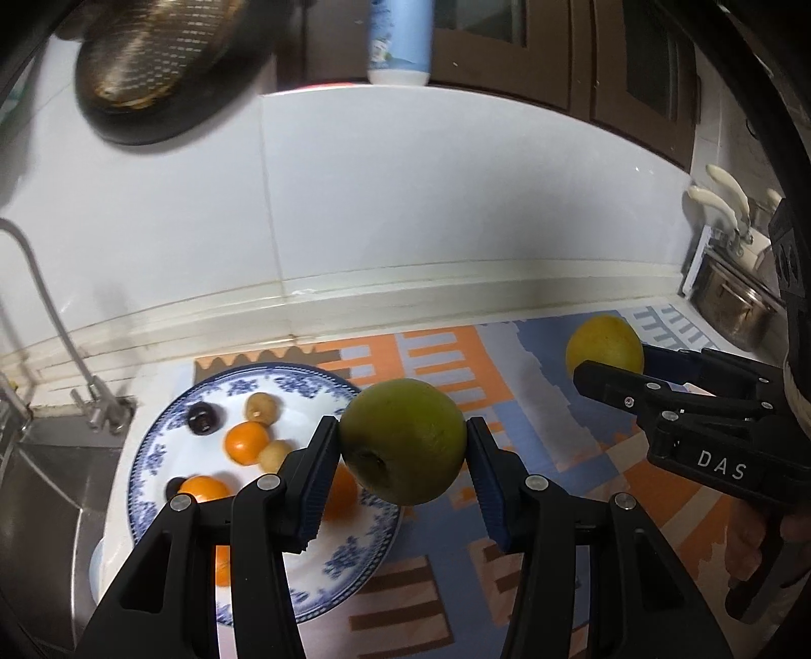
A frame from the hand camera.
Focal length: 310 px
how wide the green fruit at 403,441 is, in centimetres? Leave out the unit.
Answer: 4.7
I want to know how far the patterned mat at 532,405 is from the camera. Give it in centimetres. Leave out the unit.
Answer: 25.1
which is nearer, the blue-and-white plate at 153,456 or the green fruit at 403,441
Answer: green fruit
